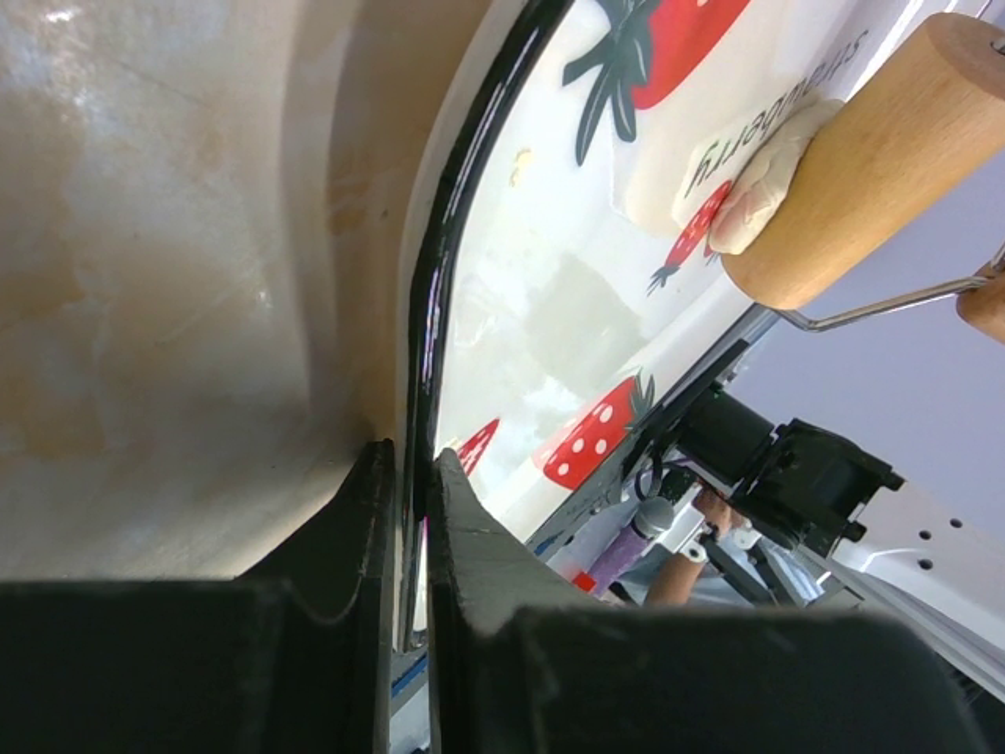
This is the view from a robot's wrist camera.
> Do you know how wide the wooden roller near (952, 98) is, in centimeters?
Around 4 centimeters
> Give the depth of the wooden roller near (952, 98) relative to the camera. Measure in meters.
Around 0.18 meters
